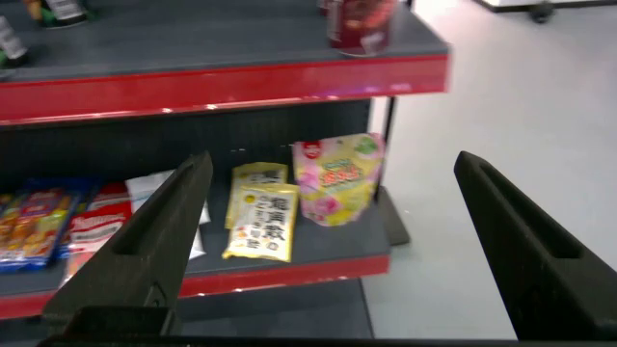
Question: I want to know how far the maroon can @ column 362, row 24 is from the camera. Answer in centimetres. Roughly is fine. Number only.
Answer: 31

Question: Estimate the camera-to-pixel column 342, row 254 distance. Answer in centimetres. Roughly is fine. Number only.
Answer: 65

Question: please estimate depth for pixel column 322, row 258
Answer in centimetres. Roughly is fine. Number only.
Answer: 64

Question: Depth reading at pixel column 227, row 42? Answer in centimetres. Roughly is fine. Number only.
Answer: 36

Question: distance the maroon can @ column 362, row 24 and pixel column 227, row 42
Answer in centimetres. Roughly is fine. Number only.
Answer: 16

